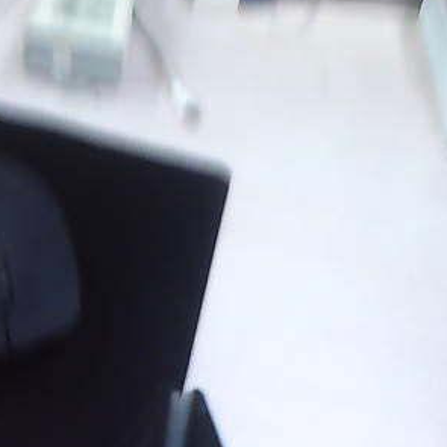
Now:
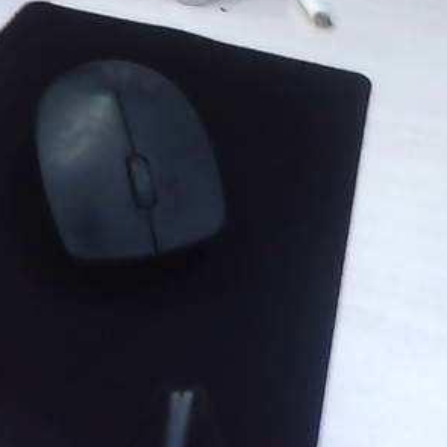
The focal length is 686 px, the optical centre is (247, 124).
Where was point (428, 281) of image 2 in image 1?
[266, 369]
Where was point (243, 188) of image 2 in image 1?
[101, 280]
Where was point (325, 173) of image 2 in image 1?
[181, 264]
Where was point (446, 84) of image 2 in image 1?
[298, 177]
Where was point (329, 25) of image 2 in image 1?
[197, 114]
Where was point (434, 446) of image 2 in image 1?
out of view
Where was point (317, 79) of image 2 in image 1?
[181, 170]
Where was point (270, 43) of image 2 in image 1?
[140, 132]
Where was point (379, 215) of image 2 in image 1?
[228, 306]
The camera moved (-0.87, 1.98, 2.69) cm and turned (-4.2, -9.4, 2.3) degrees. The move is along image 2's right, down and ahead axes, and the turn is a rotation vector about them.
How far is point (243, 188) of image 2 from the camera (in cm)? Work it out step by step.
Same point in image 1: (101, 280)
Lens distortion: small
With the camera's turn undone = (101, 280) rotated by (4.2, 9.4, -2.3) degrees = (222, 229)
Disparity in y = 229 - 188 = 41 px
Pixels from centre = 229 - 124 = 105 px
Depth = (focal length × move down - pixels from centre × move ahead) / disparity = (686 × 1.98 - 105 × 2.69) / 41 = (1358.28 - 282.45) / 41 = 1075.83 / 41 = 26.2 cm
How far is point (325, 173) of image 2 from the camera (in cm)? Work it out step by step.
Same point in image 1: (181, 264)
Lens distortion: small
With the camera's turn undone = (181, 264) rotated by (4.2, 9.4, -2.3) degrees = (299, 212)
Disparity in y = 212 - 173 = 39 px
Pixels from centre = 212 - 124 = 88 px
Depth = (focal length × move down - pixels from centre × move ahead) / disparity = (686 × 1.98 - 88 × 2.69) / 39 = (1358.28 - 236.72) / 39 = 1121.56 / 39 = 28.8 cm
